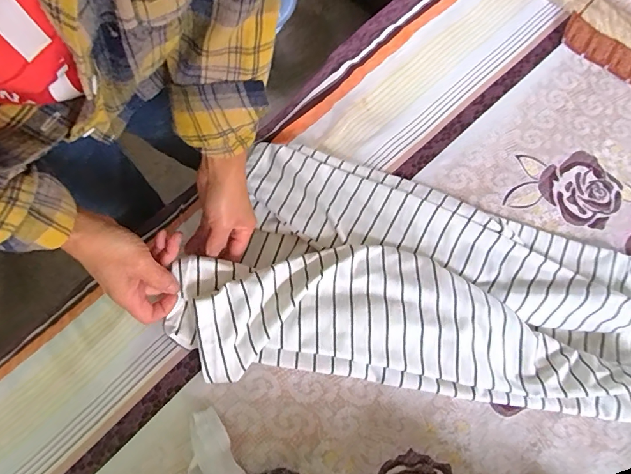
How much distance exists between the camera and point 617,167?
1.979 ft

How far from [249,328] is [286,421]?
0.357 feet

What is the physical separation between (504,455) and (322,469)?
0.205 m

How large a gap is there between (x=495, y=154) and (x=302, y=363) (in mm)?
397

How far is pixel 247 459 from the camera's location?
43.8 cm

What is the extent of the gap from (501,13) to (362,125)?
0.344 meters

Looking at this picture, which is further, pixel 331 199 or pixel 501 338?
pixel 331 199

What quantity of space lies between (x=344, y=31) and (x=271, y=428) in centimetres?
136.3

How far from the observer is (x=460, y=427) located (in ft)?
1.531

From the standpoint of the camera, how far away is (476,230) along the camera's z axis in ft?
1.739

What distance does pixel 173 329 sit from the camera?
0.457m

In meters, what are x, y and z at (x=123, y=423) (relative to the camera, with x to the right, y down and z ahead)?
(-0.214, 0.207, 0.451)

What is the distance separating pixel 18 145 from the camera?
11.04 inches

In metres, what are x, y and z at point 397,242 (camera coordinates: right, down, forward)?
(0.103, 0.007, 0.513)

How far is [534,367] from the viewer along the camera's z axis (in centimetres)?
47.9

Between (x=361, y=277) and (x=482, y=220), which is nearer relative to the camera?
(x=361, y=277)

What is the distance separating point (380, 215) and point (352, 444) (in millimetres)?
273

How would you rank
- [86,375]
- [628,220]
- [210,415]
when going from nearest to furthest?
[210,415] → [86,375] → [628,220]

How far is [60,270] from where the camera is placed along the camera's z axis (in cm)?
110.6

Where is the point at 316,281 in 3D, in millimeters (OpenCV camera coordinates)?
(1, 51, 466)

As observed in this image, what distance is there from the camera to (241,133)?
0.408 m

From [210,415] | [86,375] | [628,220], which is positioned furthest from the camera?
[628,220]

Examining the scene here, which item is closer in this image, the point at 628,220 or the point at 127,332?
the point at 127,332
